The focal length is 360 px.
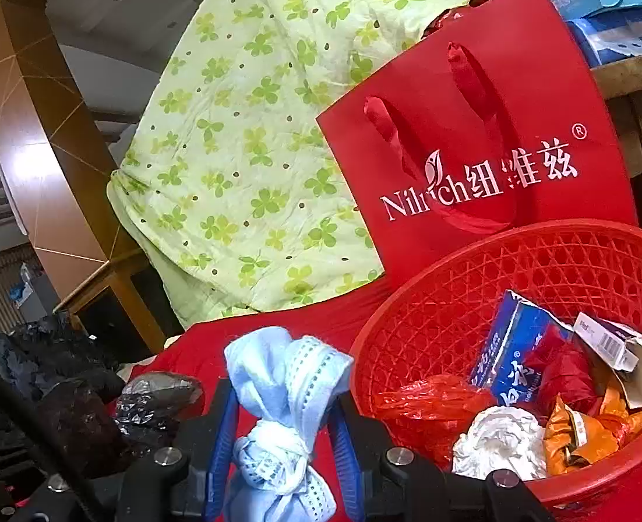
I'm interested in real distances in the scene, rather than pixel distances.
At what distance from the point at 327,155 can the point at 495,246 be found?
0.908 metres

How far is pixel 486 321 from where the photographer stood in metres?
0.298

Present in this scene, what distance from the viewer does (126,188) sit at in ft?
4.162

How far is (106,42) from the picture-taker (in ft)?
7.659

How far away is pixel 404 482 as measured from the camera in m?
0.067

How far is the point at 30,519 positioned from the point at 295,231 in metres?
1.126

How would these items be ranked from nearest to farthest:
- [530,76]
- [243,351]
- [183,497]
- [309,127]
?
[183,497]
[243,351]
[530,76]
[309,127]

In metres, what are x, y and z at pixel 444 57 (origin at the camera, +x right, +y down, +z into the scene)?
(0.124, -0.197, 0.291)

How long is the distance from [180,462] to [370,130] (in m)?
0.410

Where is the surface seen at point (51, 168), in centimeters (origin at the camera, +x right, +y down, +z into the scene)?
(-104.1, -39.7, 108.4)

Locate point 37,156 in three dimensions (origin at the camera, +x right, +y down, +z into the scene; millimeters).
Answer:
(-1131, -466, 1078)

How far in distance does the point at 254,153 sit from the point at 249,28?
1.617 feet

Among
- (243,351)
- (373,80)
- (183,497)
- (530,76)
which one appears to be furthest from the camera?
(373,80)

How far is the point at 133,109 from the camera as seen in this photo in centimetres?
356.1

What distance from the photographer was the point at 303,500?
0.086 metres

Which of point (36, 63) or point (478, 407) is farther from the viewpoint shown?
point (36, 63)

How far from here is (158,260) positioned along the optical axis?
1.290m

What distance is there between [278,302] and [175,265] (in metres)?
0.498

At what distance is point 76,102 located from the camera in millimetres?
1298

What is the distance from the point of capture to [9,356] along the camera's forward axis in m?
0.677

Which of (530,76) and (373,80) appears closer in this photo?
(530,76)

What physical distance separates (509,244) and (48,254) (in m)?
1.577

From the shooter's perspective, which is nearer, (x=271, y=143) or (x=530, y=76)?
(x=530, y=76)
